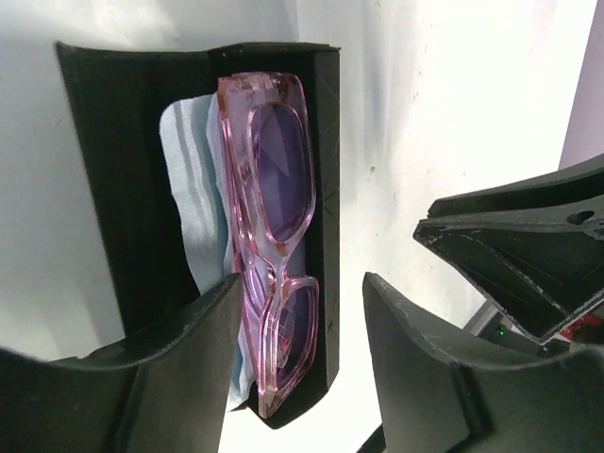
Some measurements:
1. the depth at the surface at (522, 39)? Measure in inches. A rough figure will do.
13 inches
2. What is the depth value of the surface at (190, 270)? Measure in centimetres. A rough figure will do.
14 centimetres
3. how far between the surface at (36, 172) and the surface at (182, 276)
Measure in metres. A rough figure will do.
0.06 metres
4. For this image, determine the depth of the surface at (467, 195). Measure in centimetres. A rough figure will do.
21 centimetres
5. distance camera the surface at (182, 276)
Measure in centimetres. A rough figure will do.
14 centimetres
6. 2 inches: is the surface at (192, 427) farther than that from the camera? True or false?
True
